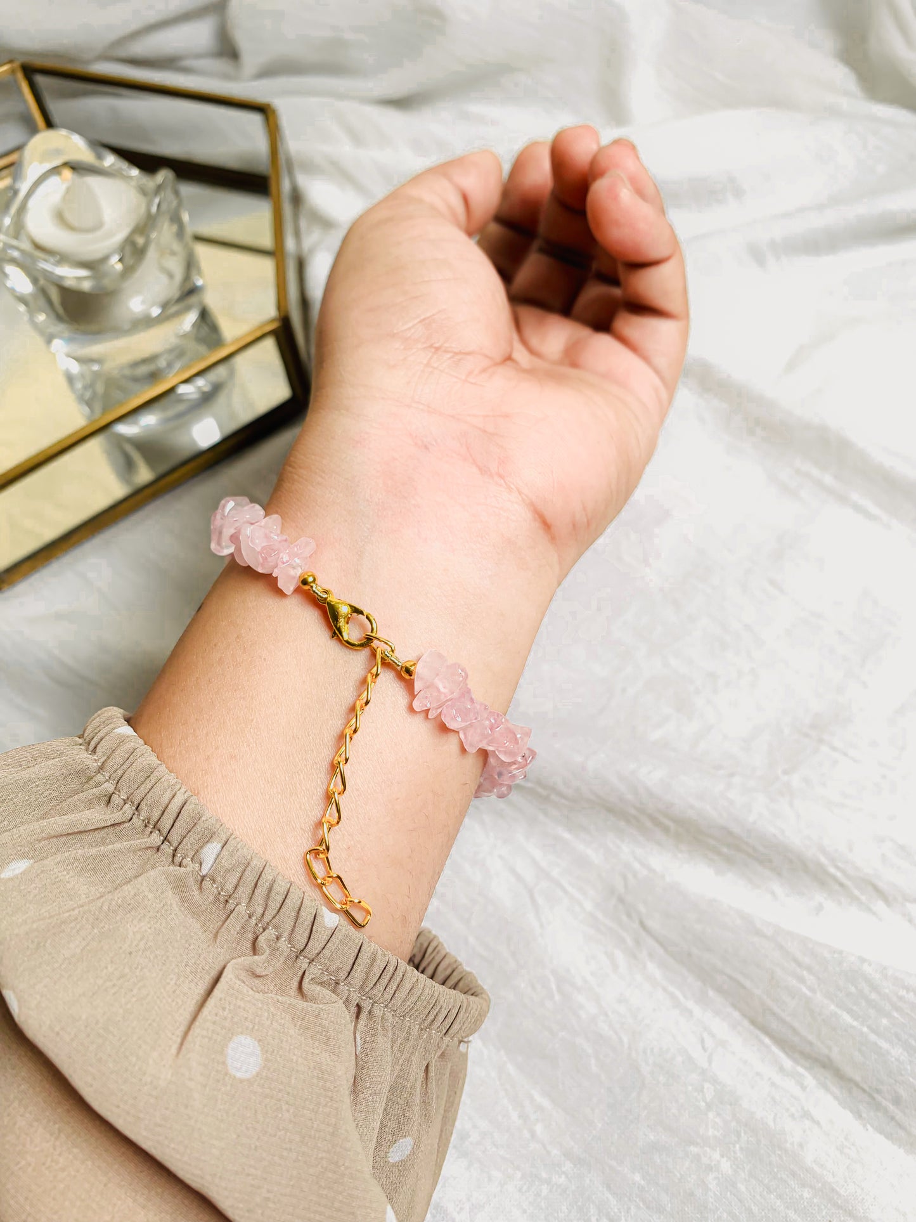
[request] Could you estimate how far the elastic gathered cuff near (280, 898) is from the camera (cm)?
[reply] 23.2 centimeters
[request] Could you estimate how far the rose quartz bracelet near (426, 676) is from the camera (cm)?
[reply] 26.1 centimeters
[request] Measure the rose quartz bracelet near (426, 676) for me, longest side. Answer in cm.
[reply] 7.2 centimeters
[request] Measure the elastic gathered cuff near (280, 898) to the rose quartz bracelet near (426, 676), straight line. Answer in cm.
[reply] 5.1 centimeters
